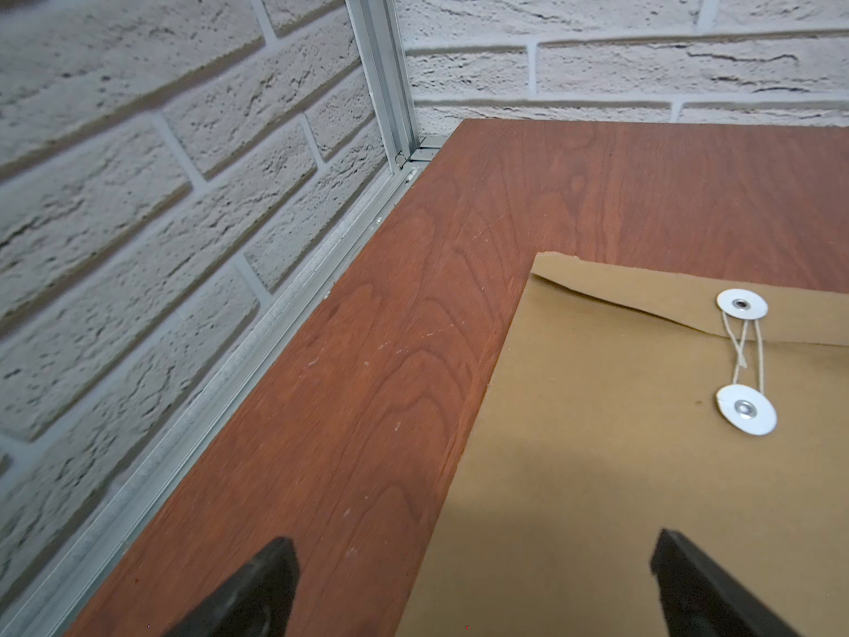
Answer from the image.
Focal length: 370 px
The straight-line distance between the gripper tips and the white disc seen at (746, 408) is 14.4 centimeters.
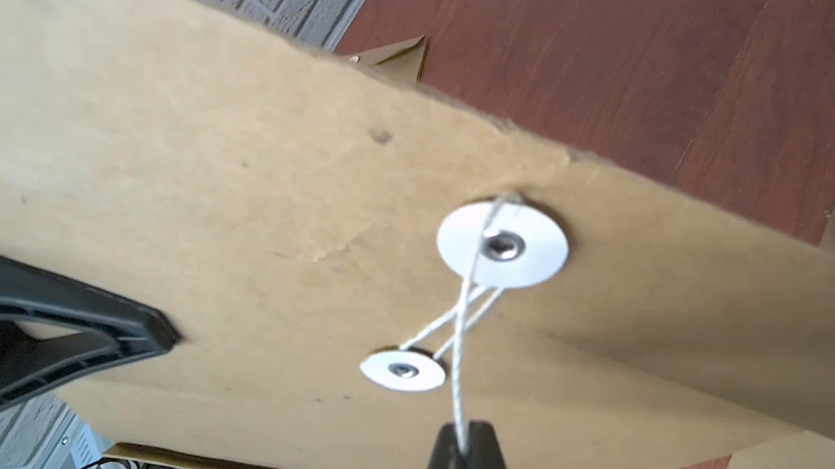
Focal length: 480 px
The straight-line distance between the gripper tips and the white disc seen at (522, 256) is 4.2 centimeters.
